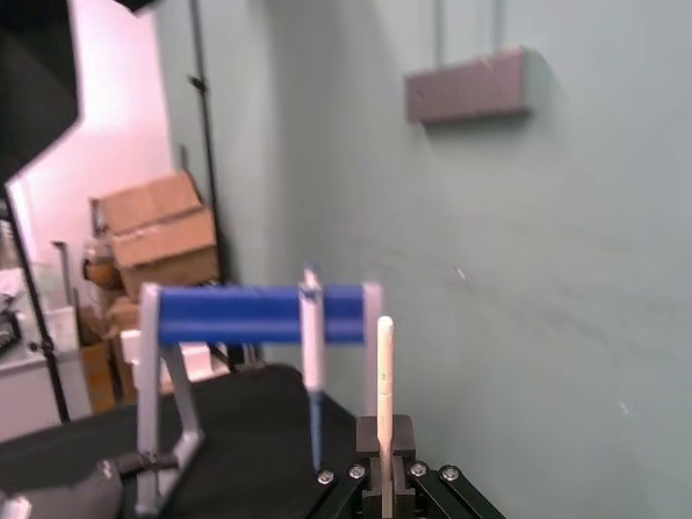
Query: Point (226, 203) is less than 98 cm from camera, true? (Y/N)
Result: N.
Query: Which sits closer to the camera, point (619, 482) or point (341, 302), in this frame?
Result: Point (341, 302).
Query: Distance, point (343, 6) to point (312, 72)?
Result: About 20.1 cm.
